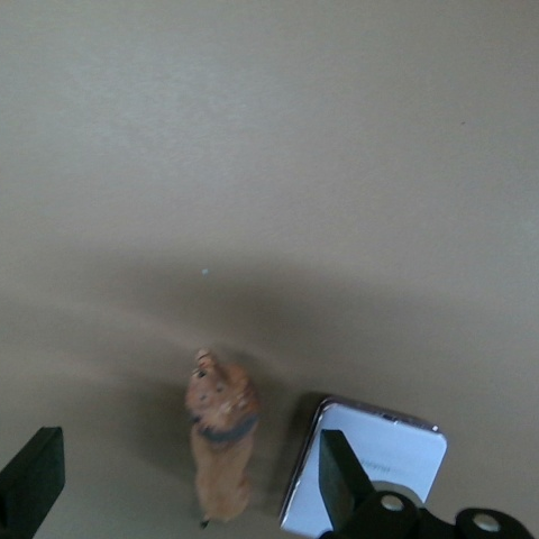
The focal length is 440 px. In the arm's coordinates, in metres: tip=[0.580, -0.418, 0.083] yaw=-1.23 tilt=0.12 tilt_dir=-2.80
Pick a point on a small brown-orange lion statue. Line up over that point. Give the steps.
Small brown-orange lion statue: pixel (221, 437)
Where the gripper would land: (195, 414)
Error right in the image ≈ 0.011 m
Error up in the image ≈ -0.009 m
Image right, in the arm's axes = (cos(yaw), sin(yaw)) = (cos(-1.23), sin(-1.23)) = (0.334, -0.942)
Image up, in the arm's axes = (-sin(yaw), cos(yaw)) = (0.942, 0.334)
Move = error right × image right + error up × image up = 0.011 × (0.334, -0.942) + (-0.009) × (0.942, 0.334) = (-0.005, -0.013) m
Goal = tip + move = (0.580, -0.418) + (-0.005, -0.013) = (0.575, -0.431) m
Length of the move = √((-0.005)² + (-0.013)²) = 0.014 m
Lined up before the move (within 0.02 m)? 0.014 < 0.02, so yes
